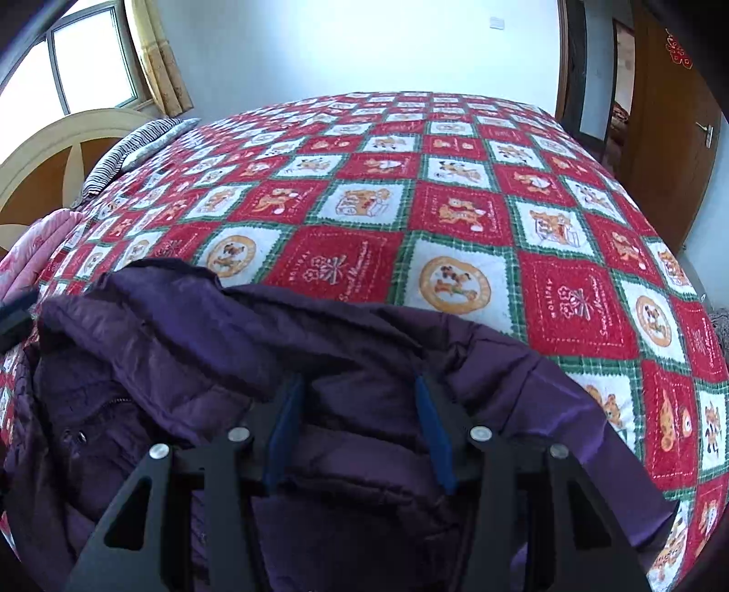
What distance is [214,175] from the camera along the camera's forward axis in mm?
389

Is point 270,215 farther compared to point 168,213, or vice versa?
point 168,213

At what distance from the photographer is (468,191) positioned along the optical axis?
0.238 metres

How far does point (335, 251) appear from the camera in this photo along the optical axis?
0.669 ft

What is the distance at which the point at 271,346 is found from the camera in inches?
4.86

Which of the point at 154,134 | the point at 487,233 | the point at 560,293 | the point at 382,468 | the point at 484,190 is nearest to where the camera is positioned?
the point at 382,468

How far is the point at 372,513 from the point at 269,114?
3.384 feet

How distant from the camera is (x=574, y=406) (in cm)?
9.0

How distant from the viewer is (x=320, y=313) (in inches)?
4.95

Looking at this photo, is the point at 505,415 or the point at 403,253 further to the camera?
the point at 403,253

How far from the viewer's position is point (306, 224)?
0.229 metres

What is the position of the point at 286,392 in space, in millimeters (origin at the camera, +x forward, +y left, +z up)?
(96, 26, -29)

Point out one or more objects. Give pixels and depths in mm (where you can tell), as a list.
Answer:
- brown door [665, 136]
- striped pillow [114, 158]
- dark purple padded jacket [205, 328]: 128 mm
- wooden headboard [59, 154]

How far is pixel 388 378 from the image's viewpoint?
0.115 meters

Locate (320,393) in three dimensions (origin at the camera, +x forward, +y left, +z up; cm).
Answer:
(11.3, 1.5, -3.3)

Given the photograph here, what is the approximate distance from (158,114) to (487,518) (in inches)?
79.80

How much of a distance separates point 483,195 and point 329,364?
223 mm

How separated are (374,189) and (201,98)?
2053 millimetres
